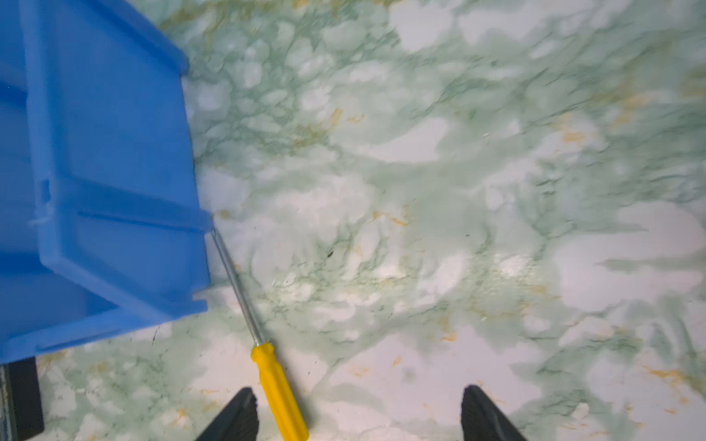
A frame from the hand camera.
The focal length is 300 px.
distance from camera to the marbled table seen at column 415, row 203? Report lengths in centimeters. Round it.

22 cm

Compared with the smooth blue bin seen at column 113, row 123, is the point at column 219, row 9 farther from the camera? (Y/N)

Y

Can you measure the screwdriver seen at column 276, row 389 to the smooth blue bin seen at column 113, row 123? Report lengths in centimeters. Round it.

19 cm

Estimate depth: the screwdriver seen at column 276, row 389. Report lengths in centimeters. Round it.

20 cm

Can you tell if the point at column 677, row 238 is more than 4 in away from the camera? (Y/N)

Y

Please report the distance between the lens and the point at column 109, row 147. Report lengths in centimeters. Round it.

17 cm

